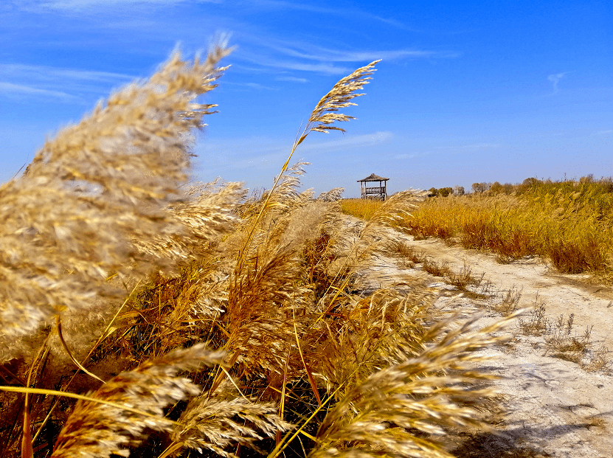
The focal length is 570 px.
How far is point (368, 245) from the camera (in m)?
1.025
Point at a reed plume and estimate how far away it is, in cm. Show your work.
Pixel: (131, 406)
Endpoints: (54, 457), (224, 352)
Apparent size = sqrt((224 - 54)**2 + (457 - 352)**2) = 200 px
True size ~ 26.0 cm
Distance = focal length * true size / apparent size = 570 * 26.0 / 200 = 74.1 cm
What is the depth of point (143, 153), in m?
0.709
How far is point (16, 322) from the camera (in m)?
0.713
